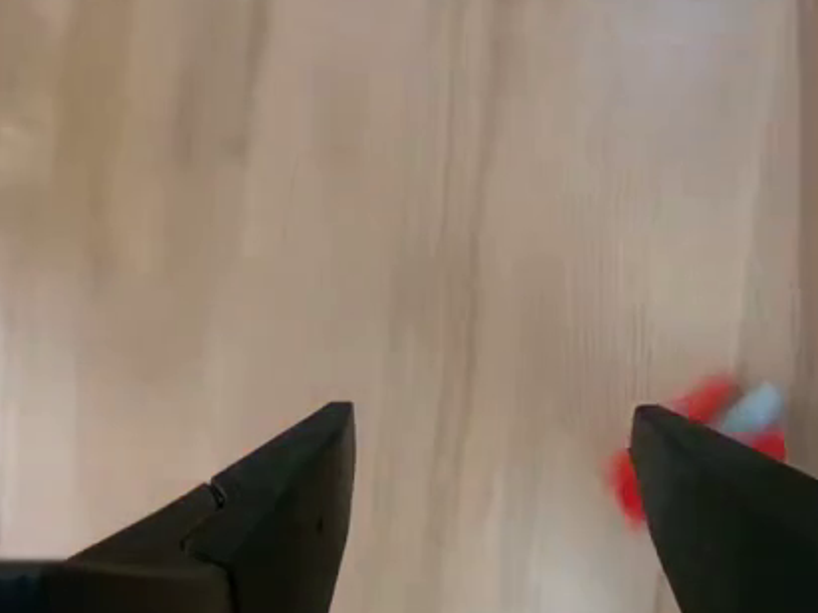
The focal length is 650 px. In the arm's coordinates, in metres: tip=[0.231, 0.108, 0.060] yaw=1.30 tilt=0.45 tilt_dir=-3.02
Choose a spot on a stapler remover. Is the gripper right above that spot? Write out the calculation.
Stapler remover: at (709, 399)
Going straight down, the gripper lands at: (521, 426)
Offset right in the image: about 0.047 m
Offset up in the image: about 0.007 m
Image right, in the arm's axes = (cos(yaw), sin(yaw)) = (cos(1.30), sin(1.30)) = (0.267, 0.964)
Image up, in the arm's axes = (-sin(yaw), cos(yaw)) = (-0.964, 0.267)
Move = offset right * image right + offset up * image up = 0.047 * (0.267, 0.964) + 0.007 * (-0.964, 0.267) = (0.006, 0.047) m
Goal = tip + move = (0.231, 0.108) + (0.006, 0.047) = (0.237, 0.155) m
Distance to move = sqrt(0.006^2 + 0.047^2) = 0.047 m
Lined up (within 0.02 m)? 0.047 >= 0.02, so no
